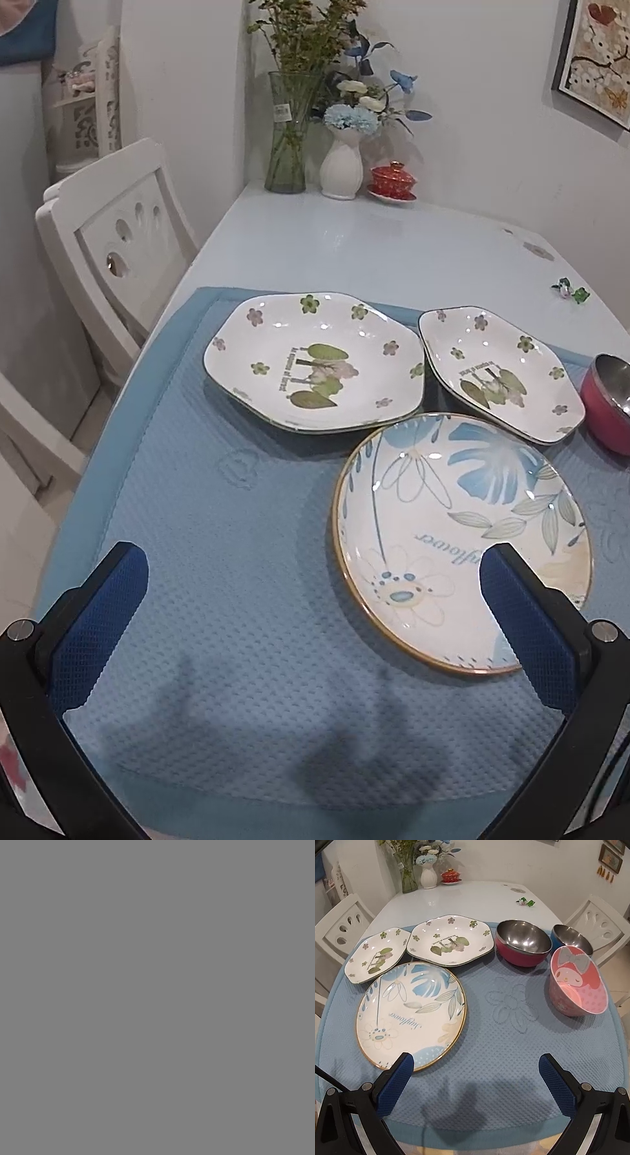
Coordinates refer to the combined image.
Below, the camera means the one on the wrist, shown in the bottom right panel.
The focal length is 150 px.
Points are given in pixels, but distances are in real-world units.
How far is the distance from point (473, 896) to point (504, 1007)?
0.54 m

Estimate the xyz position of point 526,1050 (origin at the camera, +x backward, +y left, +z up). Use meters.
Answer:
(-0.213, -0.085, -0.082)

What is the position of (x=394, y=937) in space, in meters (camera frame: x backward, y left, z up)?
(-0.341, 0.210, 0.166)

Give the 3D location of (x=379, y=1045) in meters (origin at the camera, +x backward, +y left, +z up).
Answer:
(-0.202, 0.153, -0.075)

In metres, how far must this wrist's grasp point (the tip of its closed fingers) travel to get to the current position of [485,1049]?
0.10

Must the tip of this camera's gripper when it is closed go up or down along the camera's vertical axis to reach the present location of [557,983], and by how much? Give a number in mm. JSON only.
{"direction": "up", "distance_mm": 72}

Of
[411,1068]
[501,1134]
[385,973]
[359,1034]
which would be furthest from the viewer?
[385,973]

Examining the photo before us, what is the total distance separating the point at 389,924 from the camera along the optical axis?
43.2cm

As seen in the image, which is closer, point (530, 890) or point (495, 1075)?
point (495, 1075)

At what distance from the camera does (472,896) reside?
21.32 inches

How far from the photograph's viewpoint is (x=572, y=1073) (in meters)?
0.19

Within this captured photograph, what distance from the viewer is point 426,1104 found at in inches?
6.62

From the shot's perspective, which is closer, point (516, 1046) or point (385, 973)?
point (516, 1046)

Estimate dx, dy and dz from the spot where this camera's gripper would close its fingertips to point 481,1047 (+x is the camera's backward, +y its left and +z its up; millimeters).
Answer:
(-92, -11, -26)

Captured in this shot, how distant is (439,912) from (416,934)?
0.670ft

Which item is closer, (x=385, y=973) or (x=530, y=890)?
(x=385, y=973)

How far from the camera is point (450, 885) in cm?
65.2

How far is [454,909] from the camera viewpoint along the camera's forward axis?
0.46 metres

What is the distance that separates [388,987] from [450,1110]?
0.24 m

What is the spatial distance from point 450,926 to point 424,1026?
0.26m

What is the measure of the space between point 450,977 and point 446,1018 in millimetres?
69

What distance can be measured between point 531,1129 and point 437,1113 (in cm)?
14.5

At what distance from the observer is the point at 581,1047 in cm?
21.0

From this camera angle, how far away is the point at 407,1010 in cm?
24.1

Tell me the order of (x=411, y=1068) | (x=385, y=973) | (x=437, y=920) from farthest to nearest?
1. (x=437, y=920)
2. (x=385, y=973)
3. (x=411, y=1068)

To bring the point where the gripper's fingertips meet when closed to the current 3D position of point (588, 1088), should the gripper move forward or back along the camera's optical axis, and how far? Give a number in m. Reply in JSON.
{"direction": "back", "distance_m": 0.072}

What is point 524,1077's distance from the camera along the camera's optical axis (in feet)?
0.63
